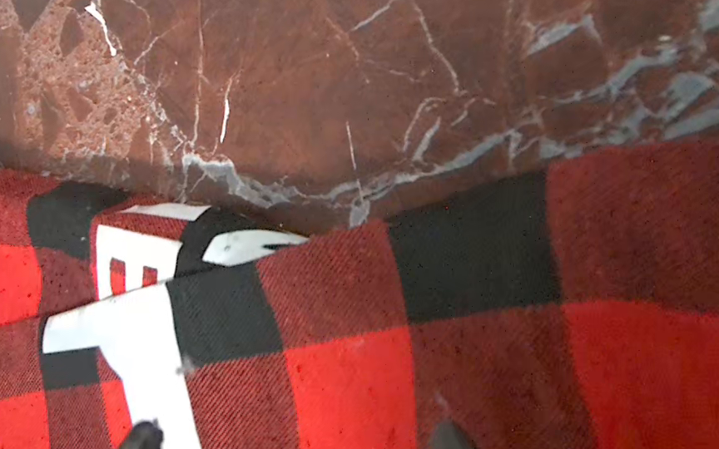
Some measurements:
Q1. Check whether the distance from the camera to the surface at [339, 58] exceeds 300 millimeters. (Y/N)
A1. N

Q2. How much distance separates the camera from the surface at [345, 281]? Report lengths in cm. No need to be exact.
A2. 14 centimeters

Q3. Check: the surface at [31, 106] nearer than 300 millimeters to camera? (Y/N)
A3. Y

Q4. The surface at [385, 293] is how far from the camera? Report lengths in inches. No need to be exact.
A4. 5 inches

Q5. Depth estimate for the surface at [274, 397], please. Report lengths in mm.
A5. 150 millimeters

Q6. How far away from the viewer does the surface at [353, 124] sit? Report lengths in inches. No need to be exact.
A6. 6 inches

